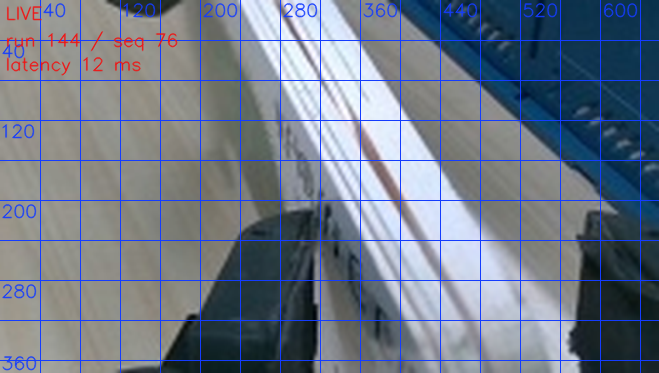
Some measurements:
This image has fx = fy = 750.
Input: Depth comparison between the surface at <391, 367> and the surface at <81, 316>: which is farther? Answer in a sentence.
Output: It's the surface at <81, 316>.
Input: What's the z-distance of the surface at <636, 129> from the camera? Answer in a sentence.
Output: The surface at <636, 129> sits about 23.0 centimeters away.
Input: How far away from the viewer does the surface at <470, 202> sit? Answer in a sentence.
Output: It's about 25.1 centimeters away.
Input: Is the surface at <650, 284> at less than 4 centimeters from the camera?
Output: Nope.
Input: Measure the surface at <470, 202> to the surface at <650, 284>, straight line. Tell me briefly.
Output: roughly 17.2 centimeters
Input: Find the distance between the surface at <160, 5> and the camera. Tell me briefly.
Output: Somewhere near 13.8 centimeters.
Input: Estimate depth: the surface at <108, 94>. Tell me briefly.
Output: Somewhere near 30.3 centimeters.
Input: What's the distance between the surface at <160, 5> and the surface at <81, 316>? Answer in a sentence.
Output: It's about 12.8 centimeters.
